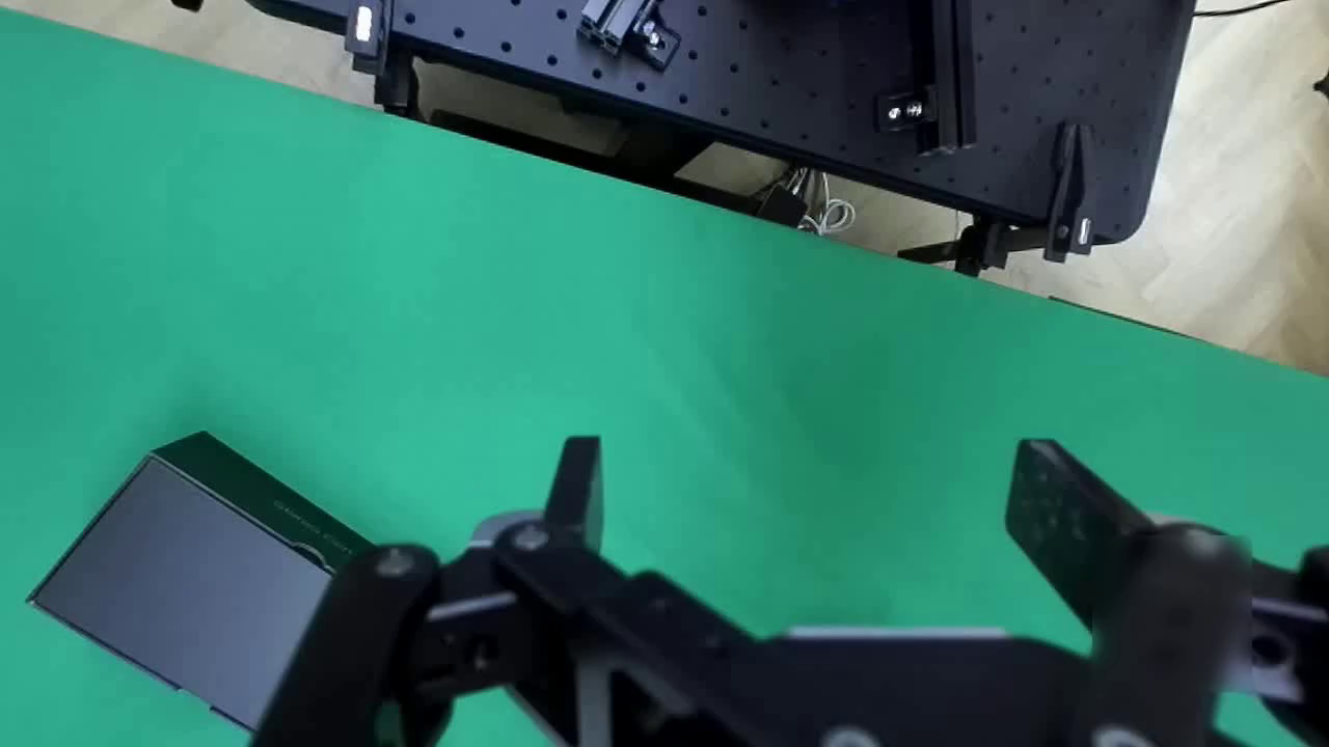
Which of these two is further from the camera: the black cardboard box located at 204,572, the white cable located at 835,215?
The white cable.
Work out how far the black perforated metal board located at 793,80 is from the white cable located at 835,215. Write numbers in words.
Eighty-six centimetres.
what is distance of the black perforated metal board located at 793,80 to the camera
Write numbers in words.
Fifty-three centimetres.
